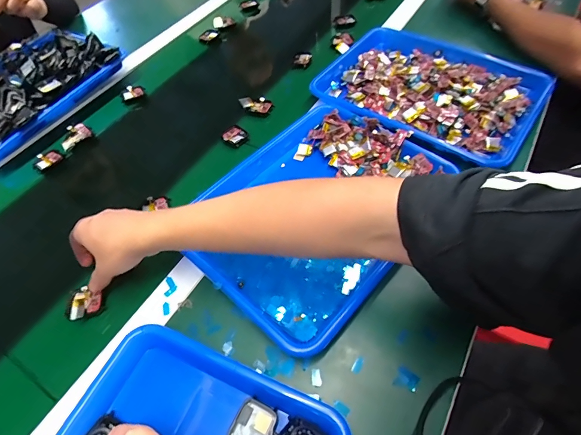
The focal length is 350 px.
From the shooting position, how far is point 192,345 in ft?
1.18

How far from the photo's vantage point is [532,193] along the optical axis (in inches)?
9.44

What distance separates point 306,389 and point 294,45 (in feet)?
4.62

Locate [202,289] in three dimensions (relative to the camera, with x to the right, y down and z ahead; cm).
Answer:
(-10.5, 8.6, 41.8)

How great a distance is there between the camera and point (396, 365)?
36.3 cm

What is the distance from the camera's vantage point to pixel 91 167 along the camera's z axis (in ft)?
3.35

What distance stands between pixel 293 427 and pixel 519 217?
10.11 inches

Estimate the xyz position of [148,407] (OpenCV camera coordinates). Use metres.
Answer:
(-0.142, 0.190, 0.352)

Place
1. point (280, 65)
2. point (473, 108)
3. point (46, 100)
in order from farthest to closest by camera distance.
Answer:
point (280, 65)
point (46, 100)
point (473, 108)

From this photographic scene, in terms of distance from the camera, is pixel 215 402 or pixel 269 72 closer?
pixel 215 402

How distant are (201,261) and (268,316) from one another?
10.2 cm

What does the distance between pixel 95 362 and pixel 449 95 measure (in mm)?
602

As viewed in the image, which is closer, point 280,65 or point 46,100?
point 46,100

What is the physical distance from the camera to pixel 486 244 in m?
0.24

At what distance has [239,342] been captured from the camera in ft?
1.27

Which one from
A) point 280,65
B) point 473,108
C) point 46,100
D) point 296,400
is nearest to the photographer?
point 296,400

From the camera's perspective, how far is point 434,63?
0.61 metres

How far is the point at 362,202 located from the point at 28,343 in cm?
40.3

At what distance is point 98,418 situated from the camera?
0.34 meters

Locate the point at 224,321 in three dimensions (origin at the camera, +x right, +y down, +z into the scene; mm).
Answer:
(-75, 118, 399)

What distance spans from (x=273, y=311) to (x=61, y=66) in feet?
1.92

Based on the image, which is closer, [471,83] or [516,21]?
[471,83]

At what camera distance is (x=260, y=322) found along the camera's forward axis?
37.3 cm
